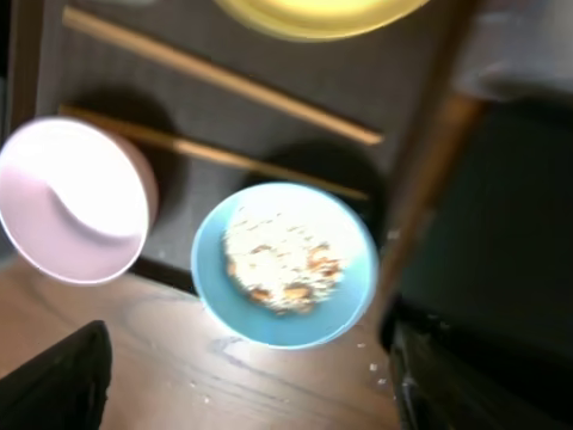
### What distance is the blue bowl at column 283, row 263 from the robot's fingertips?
20cm

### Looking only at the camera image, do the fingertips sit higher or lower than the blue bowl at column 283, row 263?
lower

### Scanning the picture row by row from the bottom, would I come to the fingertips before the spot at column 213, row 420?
no

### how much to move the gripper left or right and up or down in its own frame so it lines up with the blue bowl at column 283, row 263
3cm to the right / 8cm down

